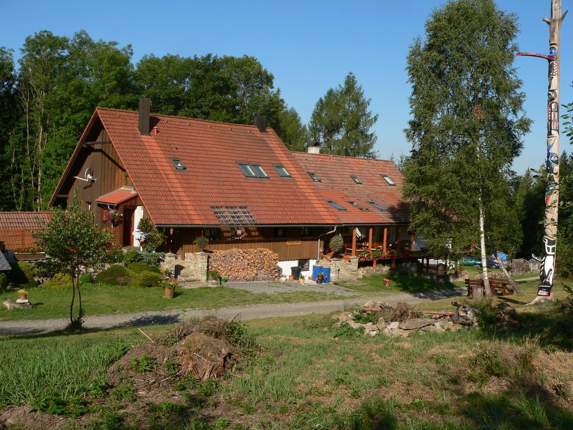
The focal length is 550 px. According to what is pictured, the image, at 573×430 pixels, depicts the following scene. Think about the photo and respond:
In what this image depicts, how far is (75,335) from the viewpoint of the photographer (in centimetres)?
1356

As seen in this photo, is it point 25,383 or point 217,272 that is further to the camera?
point 217,272

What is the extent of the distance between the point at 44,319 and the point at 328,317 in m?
8.30

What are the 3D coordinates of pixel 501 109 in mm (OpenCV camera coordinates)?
(8917, -4394, 23047)

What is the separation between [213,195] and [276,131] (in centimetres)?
2629

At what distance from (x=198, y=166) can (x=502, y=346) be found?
775 inches

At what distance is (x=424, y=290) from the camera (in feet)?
95.7

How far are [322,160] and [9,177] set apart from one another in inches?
1019

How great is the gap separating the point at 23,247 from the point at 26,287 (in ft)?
19.4

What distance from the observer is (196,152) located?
28438 mm

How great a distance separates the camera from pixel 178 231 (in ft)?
81.0

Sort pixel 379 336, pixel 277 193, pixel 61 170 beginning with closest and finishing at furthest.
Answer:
pixel 379 336 → pixel 277 193 → pixel 61 170

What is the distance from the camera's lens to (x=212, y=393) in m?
8.80

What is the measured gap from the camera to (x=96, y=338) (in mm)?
12562

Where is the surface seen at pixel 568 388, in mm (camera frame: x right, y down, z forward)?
(4352, 2679, 8562)

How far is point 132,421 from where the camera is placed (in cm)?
769

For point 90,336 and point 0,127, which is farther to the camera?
point 0,127

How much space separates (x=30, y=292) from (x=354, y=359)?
1310cm

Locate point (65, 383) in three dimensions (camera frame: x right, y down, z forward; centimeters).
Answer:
(-341, 260, 855)

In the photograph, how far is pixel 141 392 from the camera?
28.6 ft

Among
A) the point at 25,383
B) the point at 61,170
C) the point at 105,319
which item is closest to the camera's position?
the point at 25,383

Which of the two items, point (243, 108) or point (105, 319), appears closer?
point (105, 319)

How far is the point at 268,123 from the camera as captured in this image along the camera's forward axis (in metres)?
51.0
